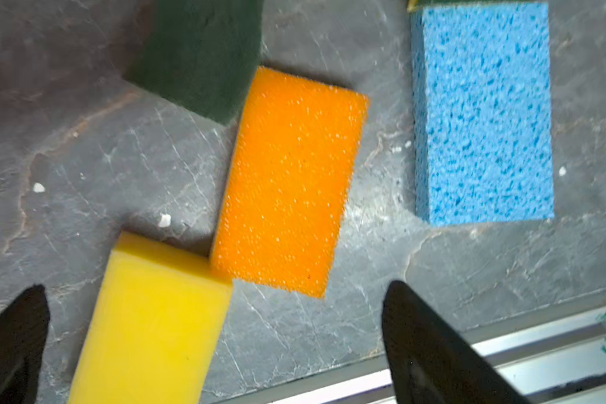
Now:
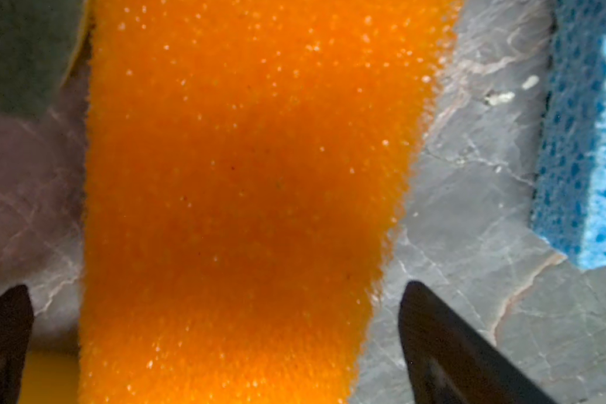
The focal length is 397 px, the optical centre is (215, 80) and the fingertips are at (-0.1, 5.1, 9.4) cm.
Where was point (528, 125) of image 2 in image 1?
[409, 163]
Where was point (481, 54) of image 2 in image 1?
[386, 129]
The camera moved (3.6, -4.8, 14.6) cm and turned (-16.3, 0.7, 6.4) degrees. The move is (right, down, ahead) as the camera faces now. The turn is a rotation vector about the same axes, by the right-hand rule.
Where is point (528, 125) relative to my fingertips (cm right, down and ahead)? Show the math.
Same point in image 1: (409, 163)
Lens distortion: small
With the camera's turn undone = (409, 163) rotated by (16.3, -0.7, -6.4) degrees = (403, 27)
Disparity in x = 403 - 528 = -125 px
Pixels from centre = 403 - 215 = 188 px
Depth = (focal length × move right - pixels from centre × move ahead) / disparity = (397 × 3.6 - 188 × 14.6) / (-125) = (1429.2 - 2744.8) / (-125) = -1315.6 / (-125) = 10.5 cm
Right of the camera = (x - centre x) × depth / focal length = (528 - 215) × 10.5 / 397 = 8.3 cm
Down from the camera = (y - centre y) × depth / focal length = (125 - 80) × 10.5 / 397 = 1.2 cm
From the fingertips = (right, down, depth) - fingertips = (8.3, 1.2, 10.5) - (-0.1, 5.1, 9.4) = (8.4, -3.9, 1.1) cm
Between the fingers? no
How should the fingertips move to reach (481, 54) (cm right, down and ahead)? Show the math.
Same point in image 1: (386, 129)
Lens distortion: small
With the camera's turn undone = (386, 129) rotated by (16.3, -0.7, -6.4) degrees = (380, -4)
Disparity in x = 380 - 481 = -101 px
Pixels from centre = 380 - 215 = 165 px
Depth = (focal length × move right - pixels from centre × move ahead) / disparity = (397 × 3.6 - 165 × 14.6) / (-101) = (1429.2 - 2409) / (-101) = -979.8 / (-101) = 9.7 cm
Right of the camera = (x - centre x) × depth / focal length = (481 - 215) × 9.7 / 397 = 6.5 cm
Down from the camera = (y - centre y) × depth / focal length = (54 - 80) × 9.7 / 397 = -0.6 cm
From the fingertips = (right, down, depth) - fingertips = (6.5, -0.6, 9.7) - (-0.1, 5.1, 9.4) = (6.6, -5.7, 0.3) cm
Between the fingers? no
